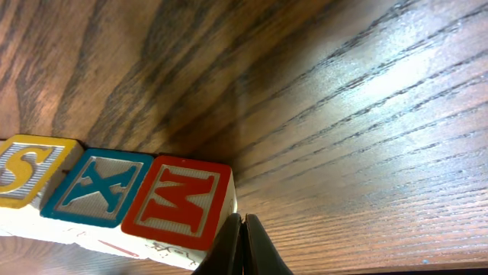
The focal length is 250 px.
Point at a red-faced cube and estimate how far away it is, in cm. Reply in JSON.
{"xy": [184, 205], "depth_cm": 8.1}
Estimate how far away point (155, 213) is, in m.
0.079
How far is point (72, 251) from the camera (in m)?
0.238
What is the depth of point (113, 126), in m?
0.087
